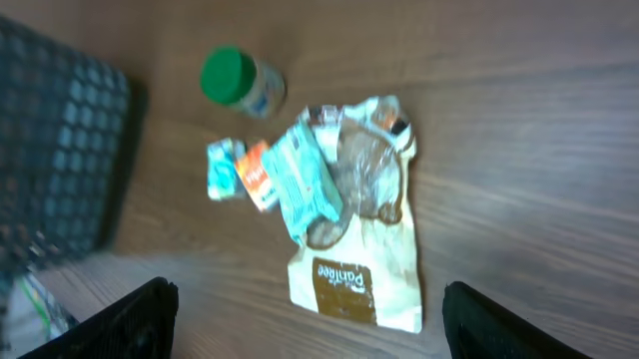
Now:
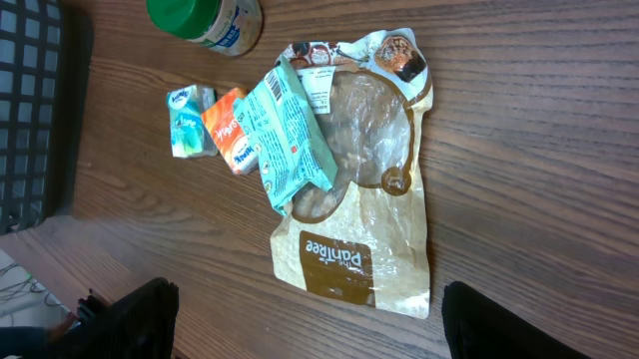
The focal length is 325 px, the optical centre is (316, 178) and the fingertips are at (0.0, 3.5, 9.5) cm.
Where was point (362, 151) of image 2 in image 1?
[362, 190]
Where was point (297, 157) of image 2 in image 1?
[311, 195]
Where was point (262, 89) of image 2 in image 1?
[284, 143]
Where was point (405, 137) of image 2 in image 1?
[396, 179]
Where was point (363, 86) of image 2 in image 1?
[362, 140]
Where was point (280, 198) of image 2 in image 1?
[296, 229]
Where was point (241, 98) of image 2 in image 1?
[267, 149]
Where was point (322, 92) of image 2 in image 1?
[331, 144]
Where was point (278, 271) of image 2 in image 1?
[293, 296]
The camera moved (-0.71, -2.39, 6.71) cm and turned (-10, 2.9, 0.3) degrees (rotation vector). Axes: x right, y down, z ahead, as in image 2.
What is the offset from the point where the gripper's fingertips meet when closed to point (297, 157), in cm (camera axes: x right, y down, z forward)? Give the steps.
Match in image 1: (311, 195)
Lens distortion: small
With the camera's turn undone = (311, 195) rotated by (10, -2.9, -0.3) degrees = (294, 138)
Disparity in y = 138 − 157 = -19 px
Pixels from centre = 138 − 178 = -40 px
Depth = (focal length × move down − pixels from centre × move ahead) ÷ disparity = (325 × (-2.39) − (-40) × 6.71) ÷ (-19) = (-776.75 − (-268.4)) ÷ (-19) = -508.35 ÷ (-19) = 26.8 cm
Right of the camera = (x − centre x) × depth ÷ focal length = (297 − 316) × 26.8 ÷ 325 = -1.6 cm
Down from the camera = (y − centre y) × depth ÷ focal length = (157 − 178) × 26.8 ÷ 325 = -1.7 cm
Offset = (right, down, depth) − fingertips = (-1.6, -1.7, 26.8) − (0.0, 3.5, 9.5) = (-1.6, -5.2, 17.3) cm
If I closed now, would that point be between the fingertips? no
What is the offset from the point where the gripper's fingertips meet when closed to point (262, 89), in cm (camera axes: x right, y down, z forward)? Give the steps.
Match in image 1: (284, 143)
Lens distortion: small
With the camera's turn undone = (284, 143) rotated by (10, -2.9, -0.3) degrees = (265, 84)
Disparity in y = 84 − 89 = -5 px, too small to triangulate
Estimated depth ≈ 28.1 cm
Right of the camera = (x − centre x) × depth ÷ focal length = (262 − 316) × 28.1 ÷ 325 = -4.7 cm
Down from the camera = (y − centre y) × depth ÷ focal length = (89 − 178) × 28.1 ÷ 325 = -7.7 cm
Offset = (right, down, depth) − fingertips = (-4.7, -7.7, 28.1) − (0.0, 3.5, 9.5) = (-4.7, -11.2, 18.6) cm
If I closed now, would that point be between the fingertips? no
